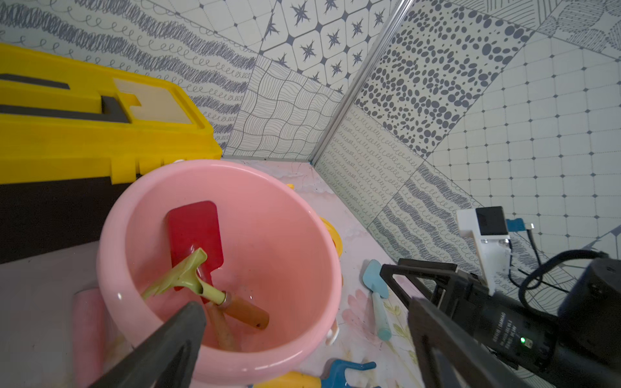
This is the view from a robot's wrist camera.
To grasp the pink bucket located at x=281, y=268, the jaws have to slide left.
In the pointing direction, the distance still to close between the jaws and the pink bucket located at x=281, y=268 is 0.175 metres.
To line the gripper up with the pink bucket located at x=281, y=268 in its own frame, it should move 0.037 metres to the left and 0.155 metres down.
